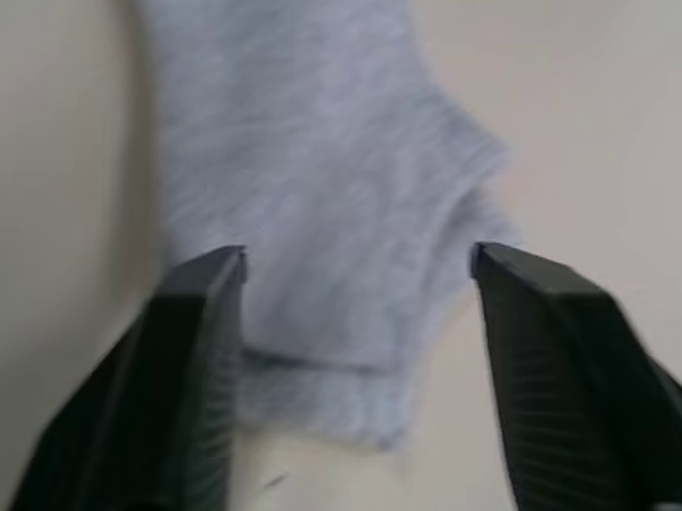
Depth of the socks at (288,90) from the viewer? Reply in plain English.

The socks at (288,90) lies at roughly 15.3 cm from the camera.

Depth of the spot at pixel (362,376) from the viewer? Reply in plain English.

The spot at pixel (362,376) lies at roughly 13.0 cm from the camera.

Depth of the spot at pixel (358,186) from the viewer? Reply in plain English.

The spot at pixel (358,186) lies at roughly 14.9 cm from the camera.

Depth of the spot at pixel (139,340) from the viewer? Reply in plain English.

The spot at pixel (139,340) lies at roughly 7.0 cm from the camera.

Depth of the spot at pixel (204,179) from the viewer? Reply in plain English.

The spot at pixel (204,179) lies at roughly 14.0 cm from the camera.

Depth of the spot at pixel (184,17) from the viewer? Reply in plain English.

The spot at pixel (184,17) lies at roughly 15.9 cm from the camera.

